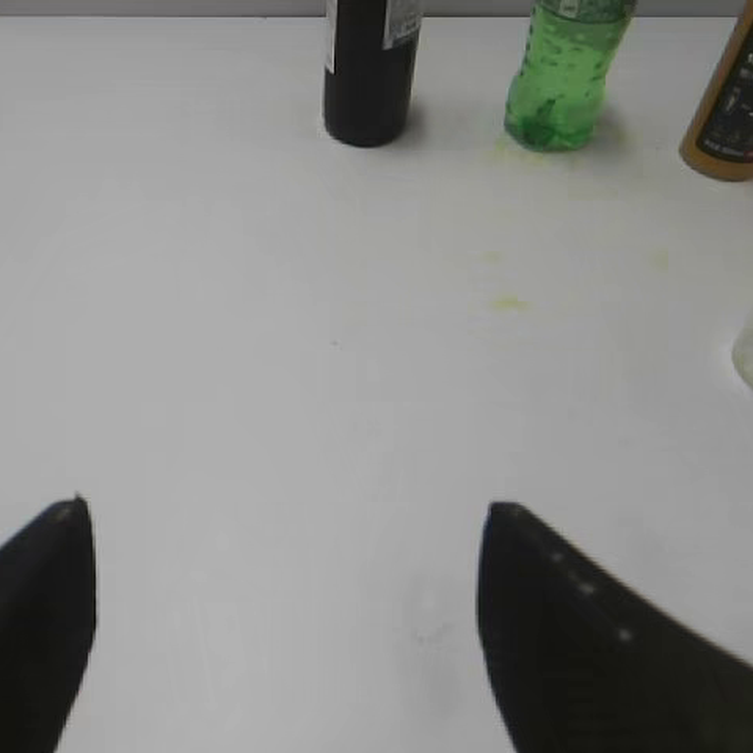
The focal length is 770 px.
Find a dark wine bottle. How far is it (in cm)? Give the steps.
Position in the image: (372, 71)
Endpoints: (325, 71), (413, 74)
Size in pixels = sqrt((413 - 325)^2 + (74 - 71)^2) = 88 px
True size: about 6.2 cm
Depth = focal length * true size / size in pixels = 770 * 6.2 / 88 = 54.2 cm
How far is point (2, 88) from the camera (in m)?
0.632
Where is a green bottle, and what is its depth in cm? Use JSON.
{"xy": [565, 71], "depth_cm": 51.9}
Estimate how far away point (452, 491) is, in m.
0.395
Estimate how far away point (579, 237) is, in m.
0.515
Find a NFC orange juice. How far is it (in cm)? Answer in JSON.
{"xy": [738, 110], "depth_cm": 50.4}
